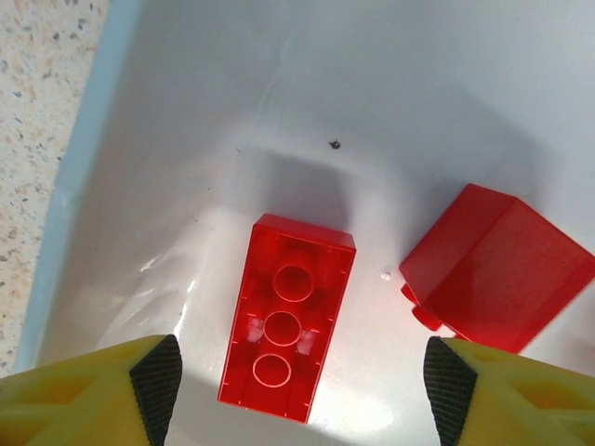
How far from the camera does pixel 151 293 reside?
0.14 meters

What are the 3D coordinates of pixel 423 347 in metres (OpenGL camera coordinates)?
(0.048, -0.047, -0.136)

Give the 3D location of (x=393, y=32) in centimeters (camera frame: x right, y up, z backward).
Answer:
(3.0, 5.9, -11.2)

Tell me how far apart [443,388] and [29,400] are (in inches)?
3.39

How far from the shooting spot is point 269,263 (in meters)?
0.11

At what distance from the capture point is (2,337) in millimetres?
153

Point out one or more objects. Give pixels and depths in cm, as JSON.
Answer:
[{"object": "white tray", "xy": [186, 93], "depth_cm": 12.6}]

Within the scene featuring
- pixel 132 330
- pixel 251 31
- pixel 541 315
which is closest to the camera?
pixel 541 315

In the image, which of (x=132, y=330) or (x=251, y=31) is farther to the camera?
(x=132, y=330)

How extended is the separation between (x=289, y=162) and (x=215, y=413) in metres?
0.11

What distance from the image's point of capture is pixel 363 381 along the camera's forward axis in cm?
14.1

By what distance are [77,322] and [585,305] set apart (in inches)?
7.61

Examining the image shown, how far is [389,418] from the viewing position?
143 mm

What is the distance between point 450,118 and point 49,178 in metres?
0.15

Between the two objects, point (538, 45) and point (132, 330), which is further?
point (132, 330)

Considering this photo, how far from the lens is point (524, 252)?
0.10 meters

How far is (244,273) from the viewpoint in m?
0.11

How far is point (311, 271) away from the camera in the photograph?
110 millimetres
